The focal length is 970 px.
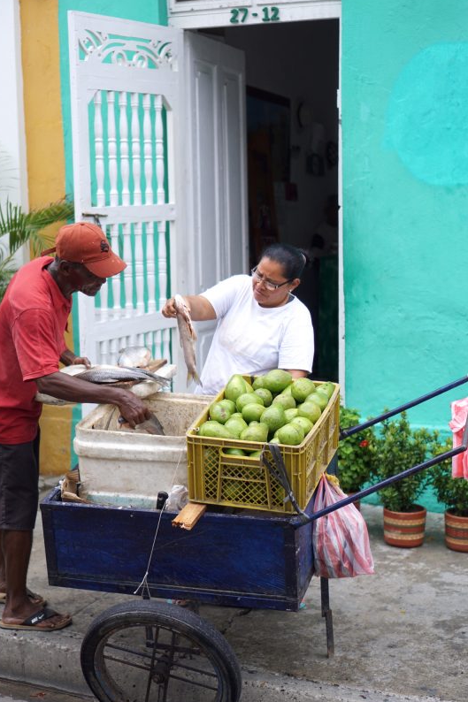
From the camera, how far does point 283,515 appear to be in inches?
131

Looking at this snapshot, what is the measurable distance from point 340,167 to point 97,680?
3.36 metres

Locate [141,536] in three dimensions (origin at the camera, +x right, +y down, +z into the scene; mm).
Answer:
(-327, 652, 3411)

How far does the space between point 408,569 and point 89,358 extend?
2.11 metres

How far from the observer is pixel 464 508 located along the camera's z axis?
5210 millimetres

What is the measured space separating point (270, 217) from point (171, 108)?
2.49 metres

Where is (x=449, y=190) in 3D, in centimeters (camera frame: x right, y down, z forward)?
(121, -90, 547)

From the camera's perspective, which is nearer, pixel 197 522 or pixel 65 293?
pixel 197 522

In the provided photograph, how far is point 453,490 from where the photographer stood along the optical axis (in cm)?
518

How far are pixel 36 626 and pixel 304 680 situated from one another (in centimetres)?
125

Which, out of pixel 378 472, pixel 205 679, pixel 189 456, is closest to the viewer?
pixel 189 456

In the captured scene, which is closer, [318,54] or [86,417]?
[86,417]

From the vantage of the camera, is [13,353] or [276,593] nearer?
[276,593]

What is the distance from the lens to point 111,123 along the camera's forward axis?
18.6 feet

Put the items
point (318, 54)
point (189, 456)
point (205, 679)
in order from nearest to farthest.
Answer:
point (189, 456), point (205, 679), point (318, 54)

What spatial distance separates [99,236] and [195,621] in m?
1.51

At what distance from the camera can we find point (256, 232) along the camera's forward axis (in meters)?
8.20

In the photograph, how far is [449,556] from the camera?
16.8ft

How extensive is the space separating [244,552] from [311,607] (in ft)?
4.41

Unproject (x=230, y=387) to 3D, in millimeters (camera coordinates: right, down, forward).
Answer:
(-13, 137, 3620)

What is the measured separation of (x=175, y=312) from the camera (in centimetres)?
396

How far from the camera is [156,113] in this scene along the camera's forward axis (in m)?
5.99

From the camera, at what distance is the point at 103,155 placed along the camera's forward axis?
18.7ft
